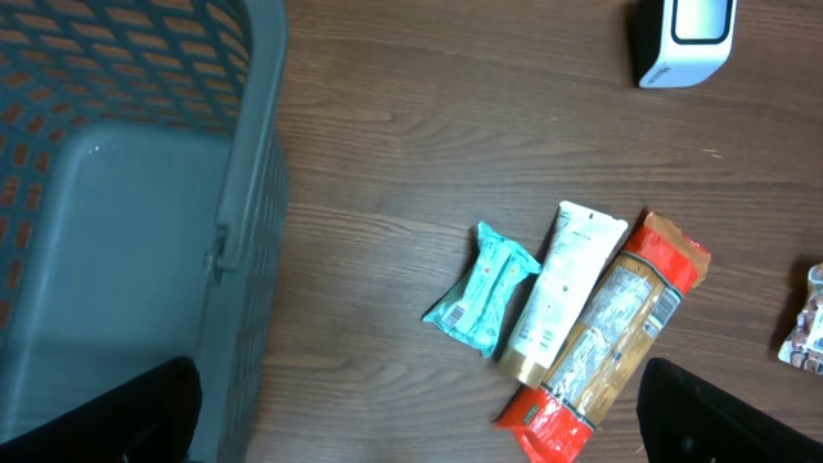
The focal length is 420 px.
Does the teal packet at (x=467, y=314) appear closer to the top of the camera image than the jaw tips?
Yes.
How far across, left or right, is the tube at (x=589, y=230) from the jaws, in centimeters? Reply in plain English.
To be in line with the tube at (x=589, y=230), the fingertips should slide 19.7 cm right.
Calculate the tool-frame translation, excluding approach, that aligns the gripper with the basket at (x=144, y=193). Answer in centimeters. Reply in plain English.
The sideways and vertical offset from the gripper's axis to the basket at (x=144, y=193) is 28.4 cm left and 8.3 cm down.
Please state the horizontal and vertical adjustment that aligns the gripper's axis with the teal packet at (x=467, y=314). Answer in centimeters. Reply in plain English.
The sideways and vertical offset from the gripper's axis to the teal packet at (x=467, y=314) is 5.6 cm right and 19.8 cm down.
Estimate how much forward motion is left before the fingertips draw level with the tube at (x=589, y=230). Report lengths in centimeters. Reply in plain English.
For the fingertips to be even with the tube at (x=589, y=230), the arm must advance 35.0 cm.
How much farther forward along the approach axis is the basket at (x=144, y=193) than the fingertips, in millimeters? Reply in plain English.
Along where the gripper points, the separation between its tips and the basket at (x=144, y=193) is 339 mm.
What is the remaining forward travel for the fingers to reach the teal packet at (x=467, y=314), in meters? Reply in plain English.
The forward offset of the teal packet at (x=467, y=314) from the gripper's fingertips along the approach axis is 0.285 m.
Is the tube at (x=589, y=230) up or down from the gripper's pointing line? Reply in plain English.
To aim directly at the tube at (x=589, y=230), the end effector must shift, in its own frame, down.
